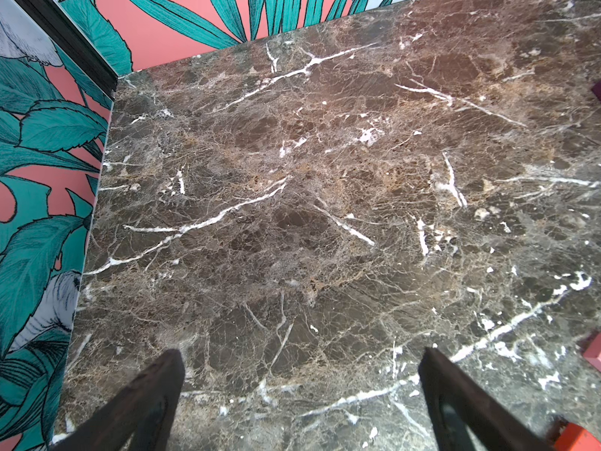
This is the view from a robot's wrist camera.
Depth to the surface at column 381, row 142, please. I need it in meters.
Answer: Roughly 0.333 meters
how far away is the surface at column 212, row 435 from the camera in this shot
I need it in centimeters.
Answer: Roughly 24.6 centimeters
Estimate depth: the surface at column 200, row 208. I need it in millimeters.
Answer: Roughly 337 millimeters
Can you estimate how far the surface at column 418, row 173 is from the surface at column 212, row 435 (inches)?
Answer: Roughly 13.5 inches
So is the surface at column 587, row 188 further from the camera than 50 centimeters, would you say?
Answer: No
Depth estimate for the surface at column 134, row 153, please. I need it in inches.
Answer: Roughly 15.3 inches
